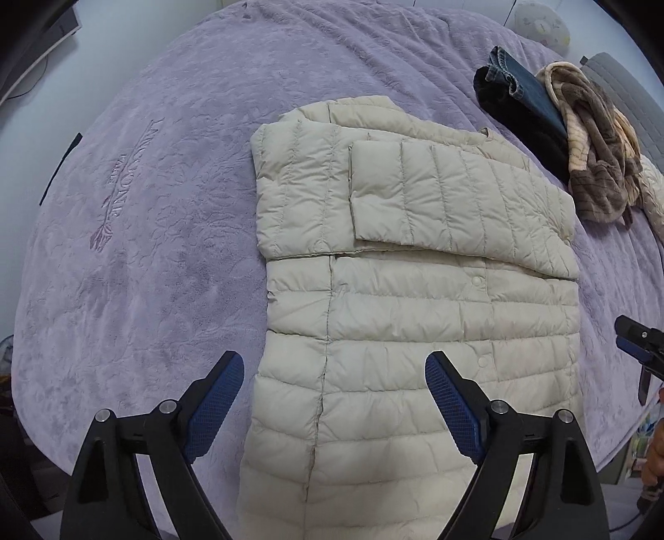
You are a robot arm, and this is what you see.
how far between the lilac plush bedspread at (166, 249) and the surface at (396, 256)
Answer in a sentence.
It's about 228 mm.
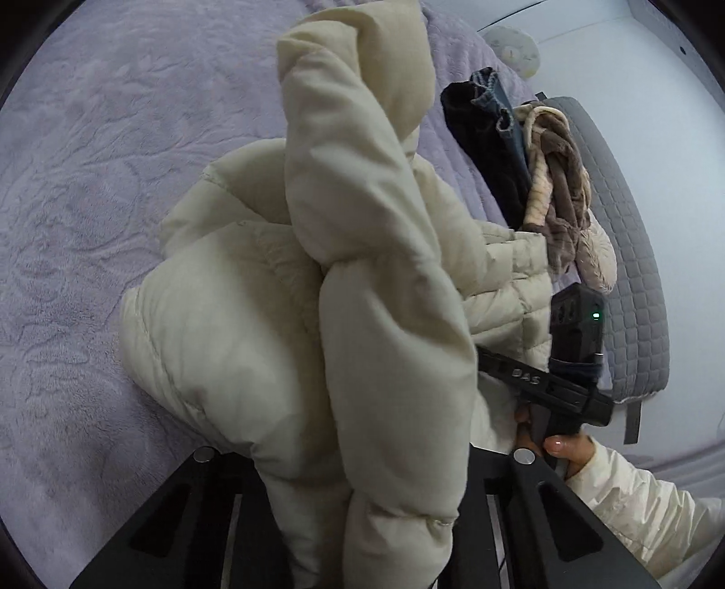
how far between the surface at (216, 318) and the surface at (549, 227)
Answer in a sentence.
It's about 548 mm.
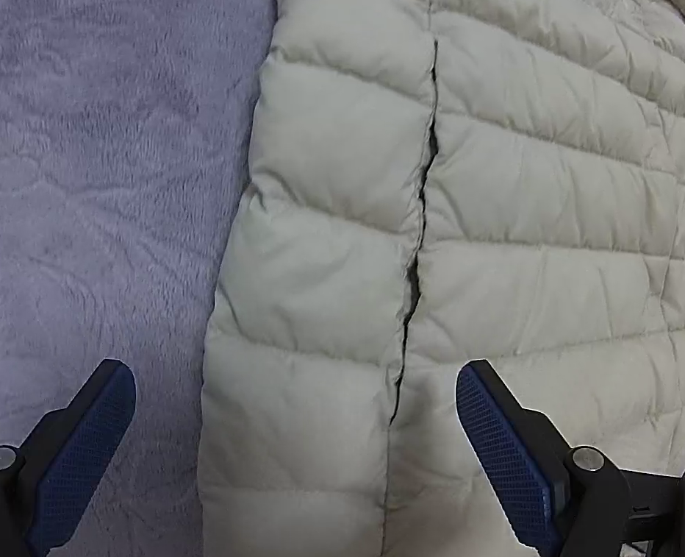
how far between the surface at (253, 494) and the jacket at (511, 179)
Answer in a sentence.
It's about 123 mm.
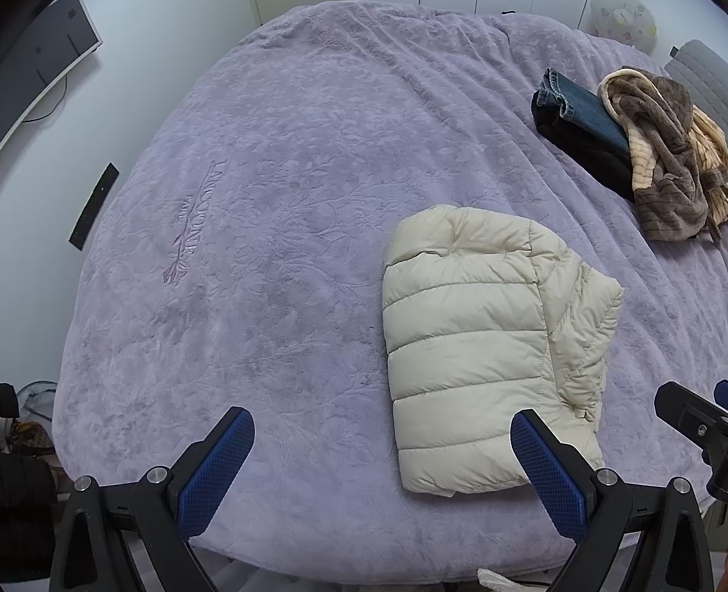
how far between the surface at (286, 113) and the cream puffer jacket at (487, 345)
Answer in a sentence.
It's about 558 mm.
